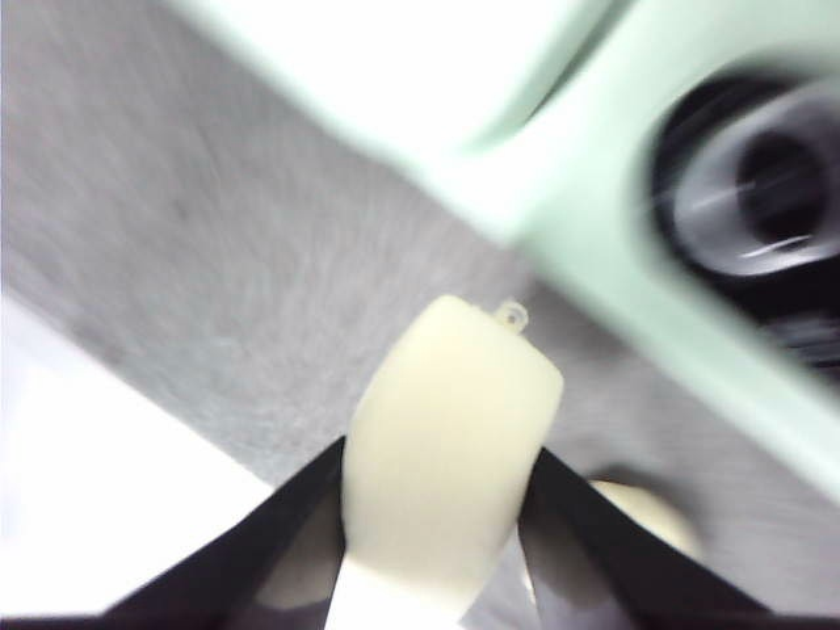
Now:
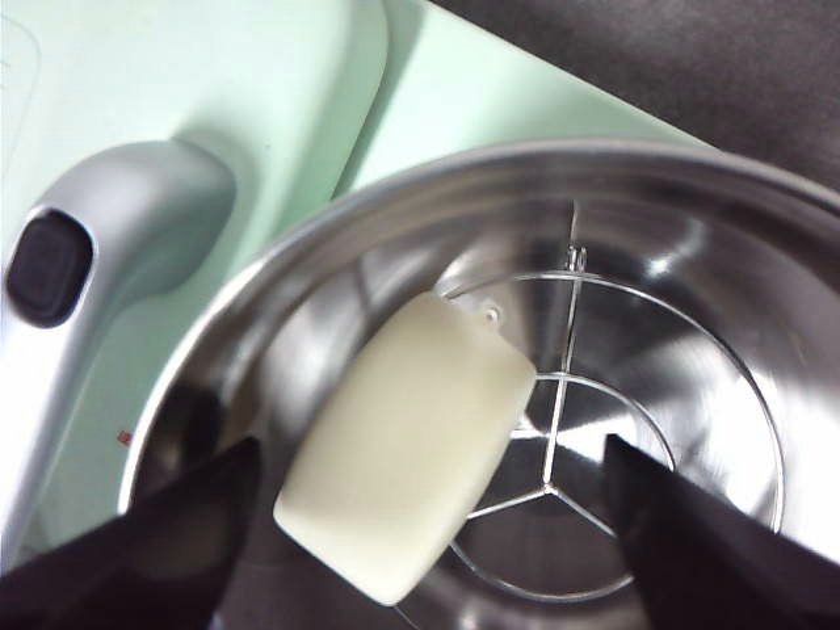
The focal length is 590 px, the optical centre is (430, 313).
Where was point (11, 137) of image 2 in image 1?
out of view
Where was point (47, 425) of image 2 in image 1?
out of view
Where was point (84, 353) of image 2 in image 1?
out of view
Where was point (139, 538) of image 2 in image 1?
on the gripper
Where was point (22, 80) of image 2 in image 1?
out of view
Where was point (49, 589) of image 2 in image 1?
on the gripper
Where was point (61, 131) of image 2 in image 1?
out of view
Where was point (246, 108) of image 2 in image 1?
out of view
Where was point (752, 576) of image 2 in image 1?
on the gripper
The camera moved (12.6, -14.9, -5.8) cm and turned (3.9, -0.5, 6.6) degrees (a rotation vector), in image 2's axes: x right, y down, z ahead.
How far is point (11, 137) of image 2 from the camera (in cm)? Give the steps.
In image 1: out of view, so can't triangulate
Depth by eye ≈ 13.8 cm
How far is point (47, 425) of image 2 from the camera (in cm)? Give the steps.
In image 1: out of view, so can't triangulate
Depth by eye ≈ 12.2 cm
